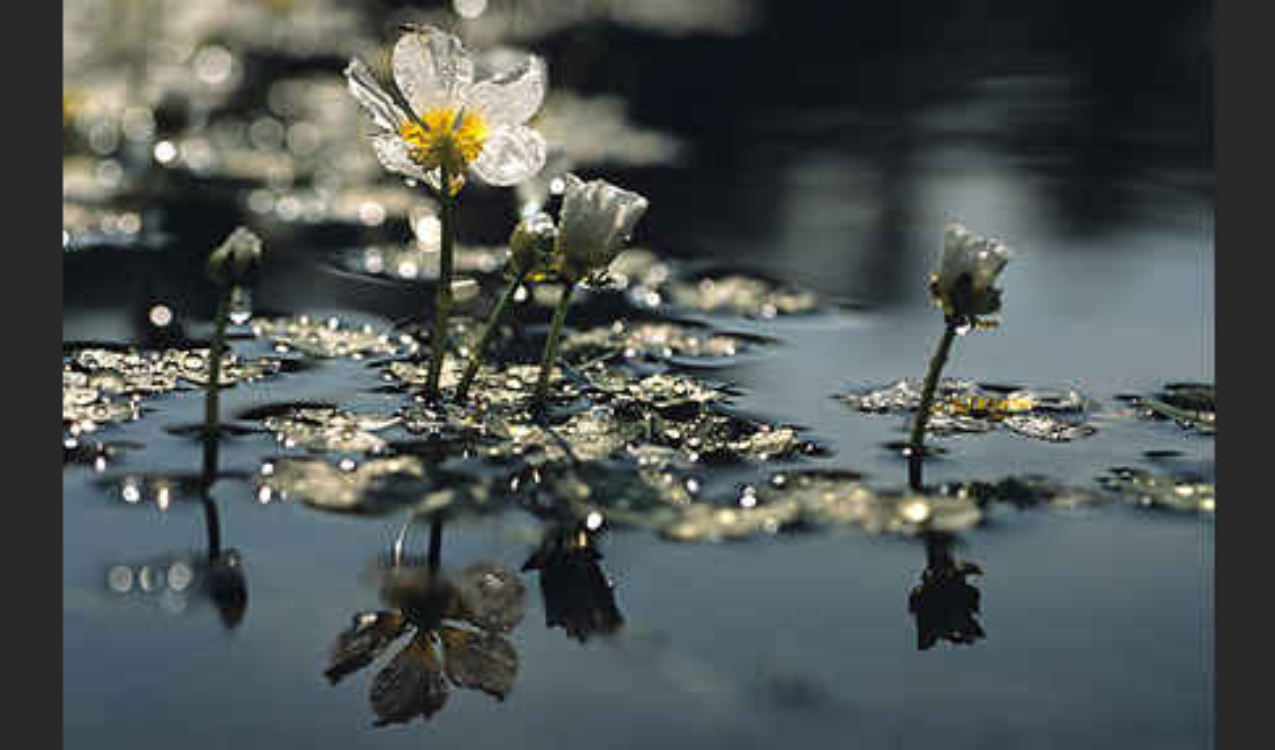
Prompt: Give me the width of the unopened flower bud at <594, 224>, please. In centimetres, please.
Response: 0.8 cm

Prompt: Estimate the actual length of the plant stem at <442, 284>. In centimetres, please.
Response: 2.6 cm

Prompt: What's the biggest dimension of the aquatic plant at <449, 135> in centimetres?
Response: 3.9 cm

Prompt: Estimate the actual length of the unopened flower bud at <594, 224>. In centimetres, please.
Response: 1.1 cm

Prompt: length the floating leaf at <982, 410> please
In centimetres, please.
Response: 3.0 cm

